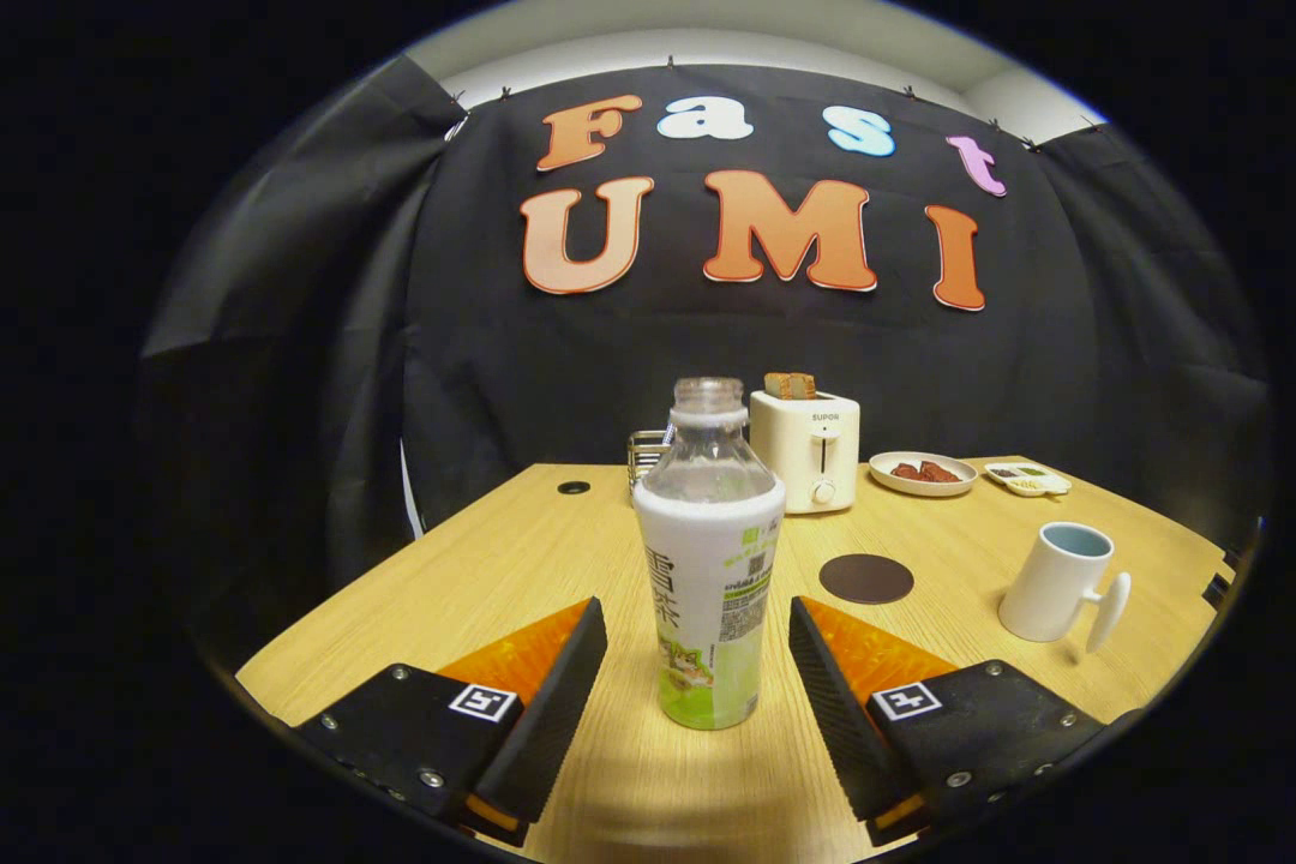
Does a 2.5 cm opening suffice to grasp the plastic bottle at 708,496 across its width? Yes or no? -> no
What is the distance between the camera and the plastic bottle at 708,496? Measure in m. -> 0.129 m or so.
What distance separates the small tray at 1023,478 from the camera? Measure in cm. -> That's 51.5 cm.
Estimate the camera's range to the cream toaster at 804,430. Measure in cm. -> That's 46.5 cm.
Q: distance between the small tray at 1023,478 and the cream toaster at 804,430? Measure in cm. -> ~44.9 cm
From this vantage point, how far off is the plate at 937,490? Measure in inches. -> About 19.6 in from the camera.
